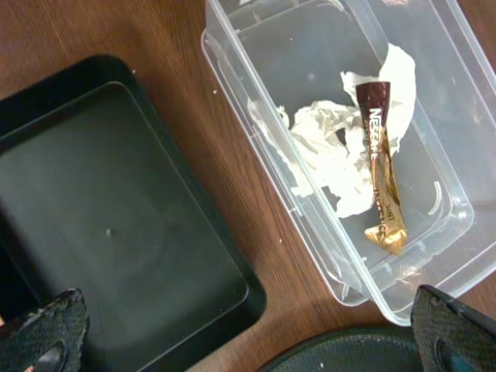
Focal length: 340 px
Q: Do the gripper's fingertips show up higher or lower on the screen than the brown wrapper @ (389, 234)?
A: Lower
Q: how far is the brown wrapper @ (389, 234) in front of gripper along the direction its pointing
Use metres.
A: 0.212 metres
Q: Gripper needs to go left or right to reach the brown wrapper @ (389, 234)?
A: Right
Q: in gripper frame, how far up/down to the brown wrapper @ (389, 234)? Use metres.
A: Down by 0.119 metres
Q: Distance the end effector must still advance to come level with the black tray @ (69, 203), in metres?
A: 0.200 metres
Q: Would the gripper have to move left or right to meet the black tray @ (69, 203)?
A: Left
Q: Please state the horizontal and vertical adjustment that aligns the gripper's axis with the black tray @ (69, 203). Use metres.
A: Left by 0.170 metres / down by 0.077 metres
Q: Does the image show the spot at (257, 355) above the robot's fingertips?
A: No
